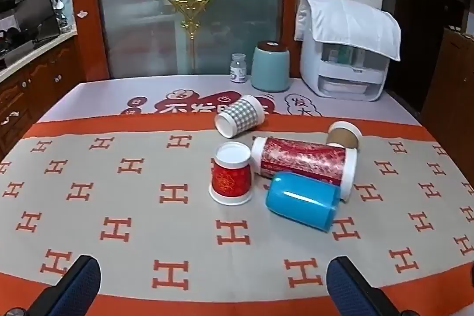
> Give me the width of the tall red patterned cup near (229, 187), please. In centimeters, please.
5.9 cm, roughly.
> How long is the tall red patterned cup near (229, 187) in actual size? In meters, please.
I'd put the tall red patterned cup near (229, 187) at 0.098 m.
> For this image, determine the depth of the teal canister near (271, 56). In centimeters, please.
It's roughly 66.5 cm from the lens.
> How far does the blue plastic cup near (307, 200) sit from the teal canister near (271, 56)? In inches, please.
It's about 19.0 in.
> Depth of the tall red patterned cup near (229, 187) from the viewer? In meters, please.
The tall red patterned cup near (229, 187) sits about 0.401 m away.
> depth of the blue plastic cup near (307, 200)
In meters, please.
Approximately 0.355 m.
